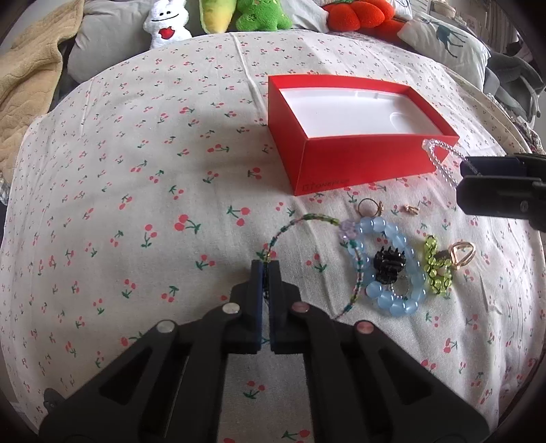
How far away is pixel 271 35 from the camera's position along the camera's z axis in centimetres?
29.8

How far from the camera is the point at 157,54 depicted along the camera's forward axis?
265 mm

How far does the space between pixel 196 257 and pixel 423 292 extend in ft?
0.526

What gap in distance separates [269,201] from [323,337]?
0.104 metres

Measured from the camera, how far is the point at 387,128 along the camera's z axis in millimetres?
155

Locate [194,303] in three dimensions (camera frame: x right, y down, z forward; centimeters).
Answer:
(-4.1, 5.3, 11.1)

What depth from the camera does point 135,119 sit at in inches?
8.20

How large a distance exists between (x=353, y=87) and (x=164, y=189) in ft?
0.661

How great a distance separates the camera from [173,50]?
269 millimetres

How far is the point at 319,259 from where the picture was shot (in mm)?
128

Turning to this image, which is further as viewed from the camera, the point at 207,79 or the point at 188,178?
the point at 207,79

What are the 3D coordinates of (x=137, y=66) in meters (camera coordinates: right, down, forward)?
(-0.228, -0.267, 0.256)

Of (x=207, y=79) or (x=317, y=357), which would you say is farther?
(x=207, y=79)

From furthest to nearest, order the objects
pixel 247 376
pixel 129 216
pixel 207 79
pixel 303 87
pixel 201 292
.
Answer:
pixel 207 79, pixel 303 87, pixel 129 216, pixel 201 292, pixel 247 376

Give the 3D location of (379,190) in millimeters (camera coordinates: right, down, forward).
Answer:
(98, -20, 160)

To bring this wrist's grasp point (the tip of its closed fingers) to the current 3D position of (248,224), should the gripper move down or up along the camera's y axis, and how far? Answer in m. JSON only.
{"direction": "up", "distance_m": 0.028}

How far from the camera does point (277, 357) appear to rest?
0.317 feet

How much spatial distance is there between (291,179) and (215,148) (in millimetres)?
73

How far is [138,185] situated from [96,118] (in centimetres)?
22.5

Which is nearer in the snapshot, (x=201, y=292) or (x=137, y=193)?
(x=201, y=292)

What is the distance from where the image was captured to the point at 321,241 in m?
0.135

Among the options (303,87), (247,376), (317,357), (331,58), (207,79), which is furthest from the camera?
(331,58)

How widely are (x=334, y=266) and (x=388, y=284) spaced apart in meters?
0.043

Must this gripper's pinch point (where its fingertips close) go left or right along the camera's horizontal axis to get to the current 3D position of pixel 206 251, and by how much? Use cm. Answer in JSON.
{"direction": "left", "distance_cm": 3.6}

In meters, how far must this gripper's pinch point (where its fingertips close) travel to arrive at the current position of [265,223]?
0.030

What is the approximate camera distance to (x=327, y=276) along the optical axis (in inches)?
4.80

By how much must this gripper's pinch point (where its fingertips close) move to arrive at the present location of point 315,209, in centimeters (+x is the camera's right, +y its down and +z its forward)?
(3.7, -3.8, 1.8)
